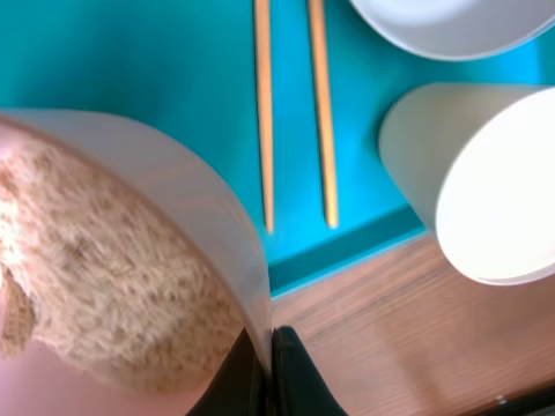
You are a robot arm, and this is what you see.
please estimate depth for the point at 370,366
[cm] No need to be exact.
It's 30 cm away.

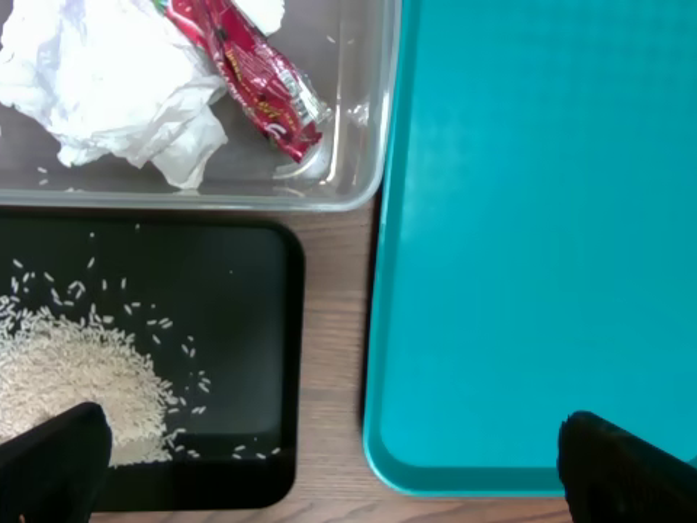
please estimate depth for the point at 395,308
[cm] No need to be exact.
It's 33 cm away.

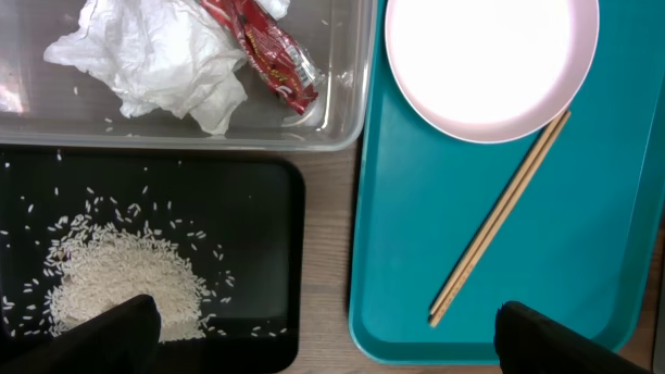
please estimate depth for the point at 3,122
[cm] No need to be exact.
It's 27 cm away.

